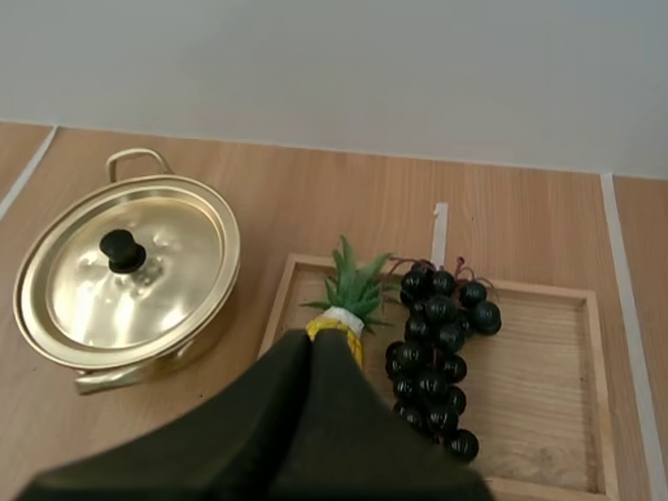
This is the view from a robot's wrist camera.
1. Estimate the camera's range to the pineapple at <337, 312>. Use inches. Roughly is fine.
15 inches.
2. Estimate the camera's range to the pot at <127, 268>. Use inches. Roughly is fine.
15 inches.
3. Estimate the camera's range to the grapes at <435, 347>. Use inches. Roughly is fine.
14 inches.
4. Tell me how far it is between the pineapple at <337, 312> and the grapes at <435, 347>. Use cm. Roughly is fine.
7 centimetres.
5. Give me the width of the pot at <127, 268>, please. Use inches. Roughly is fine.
6 inches.
